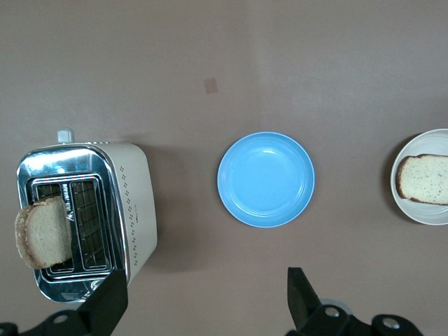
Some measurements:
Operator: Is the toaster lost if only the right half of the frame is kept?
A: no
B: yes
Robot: B
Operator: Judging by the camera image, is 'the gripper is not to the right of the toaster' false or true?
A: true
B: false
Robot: B
